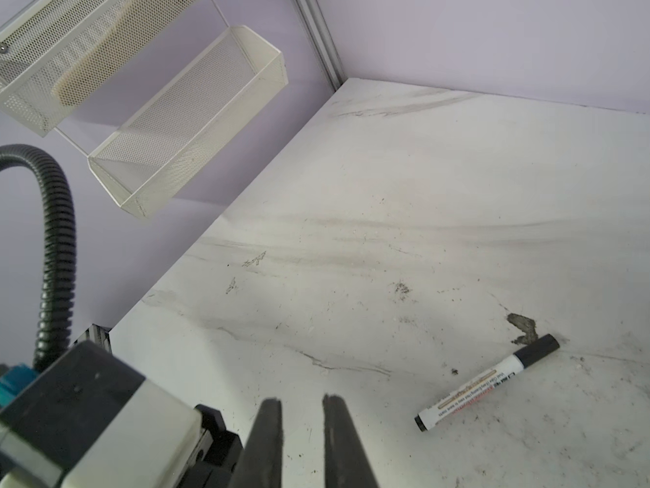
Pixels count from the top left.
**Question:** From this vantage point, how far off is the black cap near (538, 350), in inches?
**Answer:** 11.9 in

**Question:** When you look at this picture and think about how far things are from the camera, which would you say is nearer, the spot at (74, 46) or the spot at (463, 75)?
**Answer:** the spot at (74, 46)

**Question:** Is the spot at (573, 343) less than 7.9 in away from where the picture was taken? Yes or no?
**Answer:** no

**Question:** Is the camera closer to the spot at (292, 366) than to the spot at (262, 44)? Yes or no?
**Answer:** yes

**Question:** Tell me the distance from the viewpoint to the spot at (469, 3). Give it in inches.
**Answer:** 16.9 in

